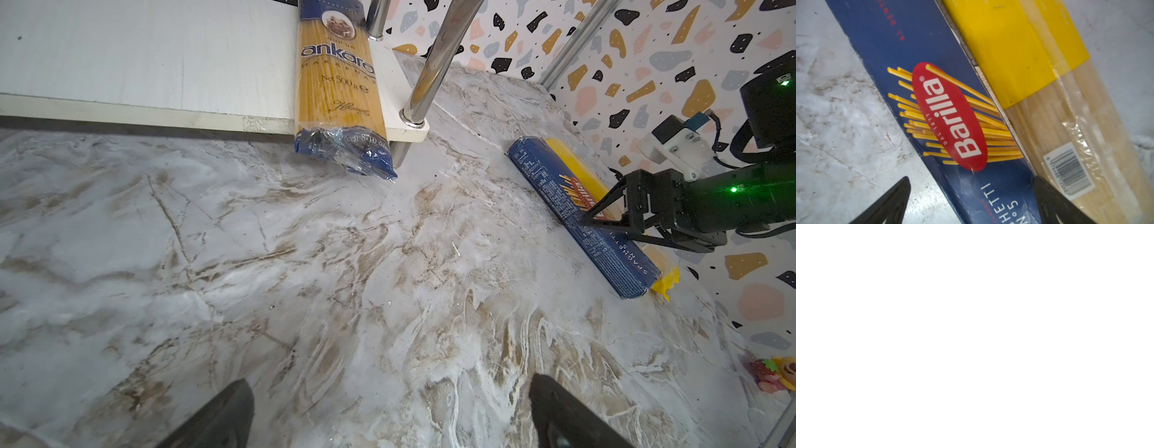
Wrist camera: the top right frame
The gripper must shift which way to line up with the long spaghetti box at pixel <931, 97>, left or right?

Left.

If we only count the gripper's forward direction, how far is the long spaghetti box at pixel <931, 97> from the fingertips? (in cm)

~2.0 cm.

